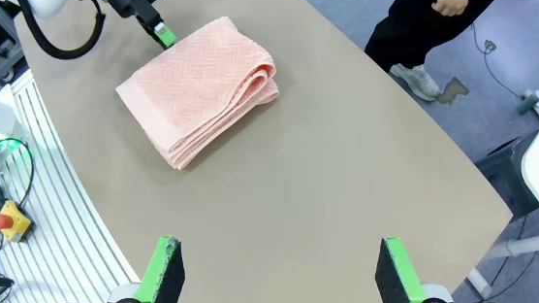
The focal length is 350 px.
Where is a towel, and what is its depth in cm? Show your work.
Pixel: (196, 89)
Edge pixels: (145, 130), (259, 44)
Size in the image = sqrt((259 - 145)**2 + (130 - 44)**2) = 143 px
Physical size ~ 24.6 cm
Distance = focal length * physical size / size in the image = 350 * 24.6 / 143 = 60.2 cm
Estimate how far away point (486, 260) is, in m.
1.36
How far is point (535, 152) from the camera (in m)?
0.60
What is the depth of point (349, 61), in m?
0.67
